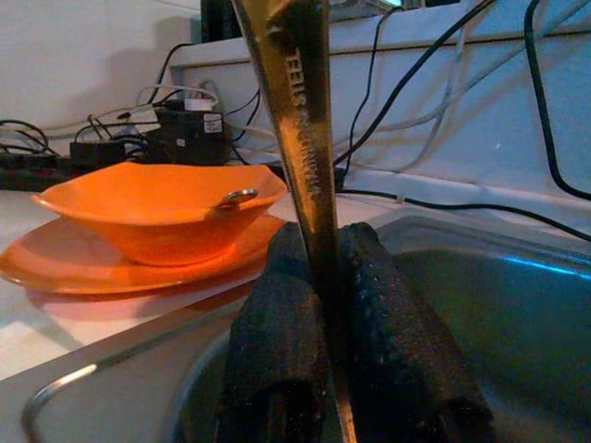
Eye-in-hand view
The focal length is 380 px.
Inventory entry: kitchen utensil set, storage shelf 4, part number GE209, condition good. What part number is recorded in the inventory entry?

The part number recorded in the entry is GE209.

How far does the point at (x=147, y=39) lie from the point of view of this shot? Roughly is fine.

31 inches

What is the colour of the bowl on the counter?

Bright orange.

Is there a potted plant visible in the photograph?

No, there is no potted plant visible in the photograph.

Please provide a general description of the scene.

A dark gripper holds a metal utensil upright above a metal sink. To the left, a bowl rests on a plate on a pale counter. Several cables and dark electrical devices are visible along the wall in the background.

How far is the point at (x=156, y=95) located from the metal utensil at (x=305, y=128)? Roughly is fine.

32 inches

